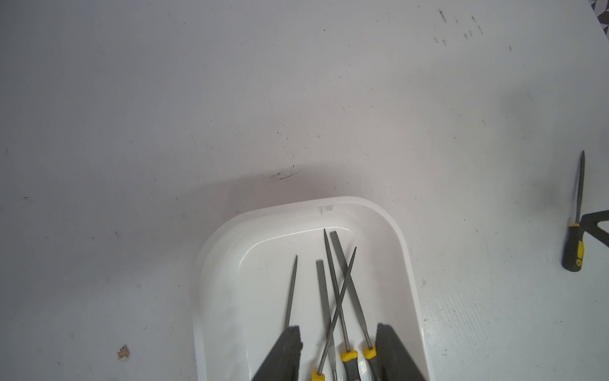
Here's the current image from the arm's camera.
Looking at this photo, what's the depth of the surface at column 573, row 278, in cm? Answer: 26.8
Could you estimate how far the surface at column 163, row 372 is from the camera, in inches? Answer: 8.3
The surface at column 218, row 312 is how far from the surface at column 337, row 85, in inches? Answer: 10.9
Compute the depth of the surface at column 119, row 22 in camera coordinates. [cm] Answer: 28.1
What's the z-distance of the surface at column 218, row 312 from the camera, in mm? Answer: 212
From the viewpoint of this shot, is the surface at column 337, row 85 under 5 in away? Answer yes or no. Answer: No.
